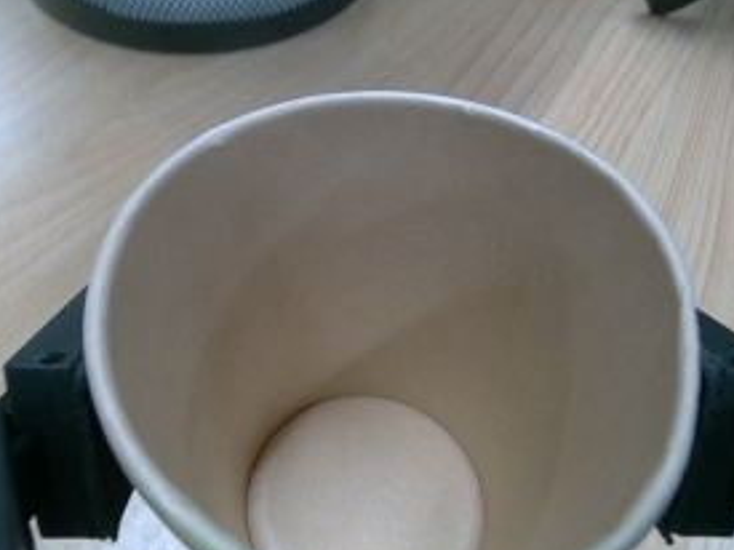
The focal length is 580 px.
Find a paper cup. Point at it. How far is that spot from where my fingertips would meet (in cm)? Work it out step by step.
Where the fingertips would meet: at (382, 317), depth: about 11.2 cm
Paper cup: at (393, 359), depth: about 14.8 cm
Ahead = object depth - fingertip depth = 14.8 - 11.2 = 3.6 cm
Right of the fingertips: about 0.6 cm
Down from the fingertips: about 1.1 cm
Straight-line distance = sqrt(ahead^2 + right^2 + down^2) = sqrt(3.6^2 + 0.6^2 + 1.1^2) = 3.8 cm
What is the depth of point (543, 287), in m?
0.098
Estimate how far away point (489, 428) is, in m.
0.134
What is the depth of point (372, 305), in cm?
13.0
